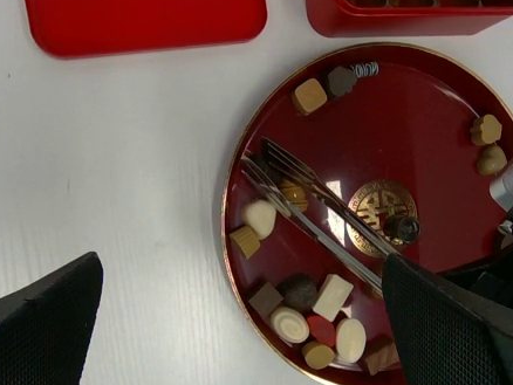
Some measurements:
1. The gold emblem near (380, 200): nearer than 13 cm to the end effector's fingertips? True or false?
false
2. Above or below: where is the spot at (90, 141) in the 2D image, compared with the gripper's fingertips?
above
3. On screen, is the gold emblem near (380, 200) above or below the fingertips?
above
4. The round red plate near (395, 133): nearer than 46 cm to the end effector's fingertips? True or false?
true
